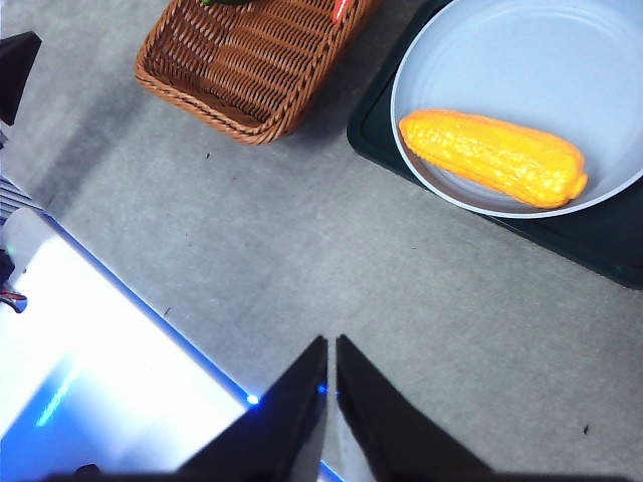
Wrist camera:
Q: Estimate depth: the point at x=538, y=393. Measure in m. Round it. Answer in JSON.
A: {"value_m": 0.30}
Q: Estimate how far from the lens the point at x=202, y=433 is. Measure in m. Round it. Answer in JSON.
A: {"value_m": 0.37}
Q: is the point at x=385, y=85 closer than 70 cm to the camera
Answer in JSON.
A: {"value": true}
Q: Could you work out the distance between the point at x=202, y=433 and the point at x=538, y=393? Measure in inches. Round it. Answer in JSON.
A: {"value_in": 10}
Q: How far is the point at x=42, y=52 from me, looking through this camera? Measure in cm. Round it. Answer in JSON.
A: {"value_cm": 61}
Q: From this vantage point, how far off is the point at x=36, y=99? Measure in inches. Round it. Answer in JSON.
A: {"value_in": 23}
